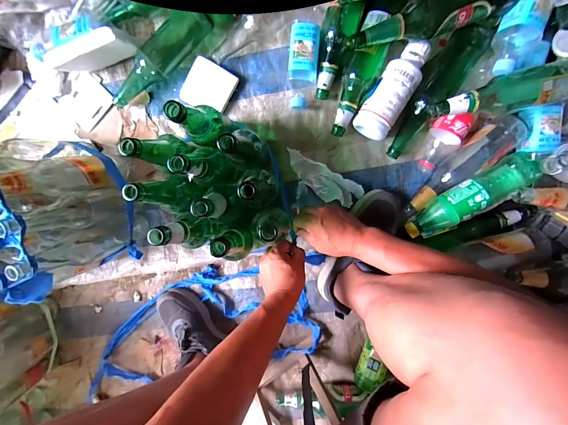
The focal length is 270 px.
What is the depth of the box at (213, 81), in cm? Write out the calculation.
Opposite edges: (213, 61), (190, 105)
Real size ≈ 10.6 cm
Apparent size = √((213 - 190)² + (105 - 61)²) = 50 px
Distance from the camera = focal length · real size / apparent size = 270 · 10.6 / 50 = 57.2 cm
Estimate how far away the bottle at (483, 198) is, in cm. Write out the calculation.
Opposite edges: (409, 234), (544, 158)
Real size ≈ 29.0 cm
Apparent size = √((544 - 409)² + (234 - 158)²) = 155 px
Distance from the camera = focal length · real size / apparent size = 270 · 29.0 / 155 = 50.5 cm
